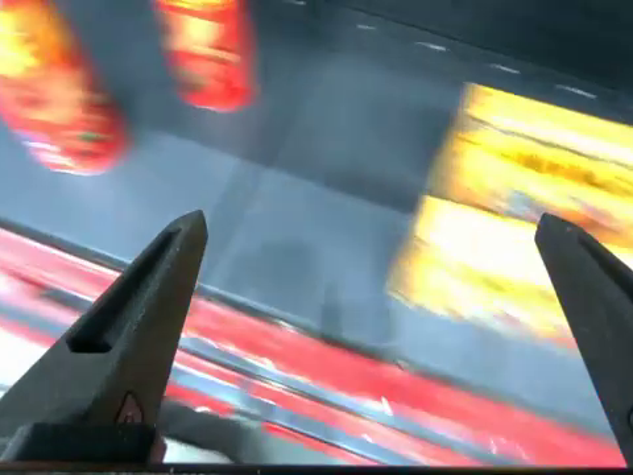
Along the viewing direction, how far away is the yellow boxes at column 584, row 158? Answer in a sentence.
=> The yellow boxes at column 584, row 158 appear at a camera distance of 27.7 cm.
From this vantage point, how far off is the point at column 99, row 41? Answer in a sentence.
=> Along the camera's viewing axis, the point at column 99, row 41 is 47.0 cm out.
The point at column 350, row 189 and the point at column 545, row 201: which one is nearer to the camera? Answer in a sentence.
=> In the depth comparison of the point at column 350, row 189 and the point at column 545, row 201, the closer one is the point at column 545, row 201.
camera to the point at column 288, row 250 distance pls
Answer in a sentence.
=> The distance from the camera to the point at column 288, row 250 is 35.8 cm.
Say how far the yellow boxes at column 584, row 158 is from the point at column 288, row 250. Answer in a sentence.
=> Measured point to point, the yellow boxes at column 584, row 158 and the point at column 288, row 250 are 22.7 cm apart.
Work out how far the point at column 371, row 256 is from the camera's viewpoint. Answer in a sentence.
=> Seen from the camera, the point at column 371, row 256 lies at a depth of 35.7 cm.
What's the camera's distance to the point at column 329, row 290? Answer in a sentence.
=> The camera is separated from the point at column 329, row 290 by 34.2 cm.
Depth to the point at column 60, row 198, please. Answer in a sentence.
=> Looking through the camera, the point at column 60, row 198 is about 37.5 cm away.
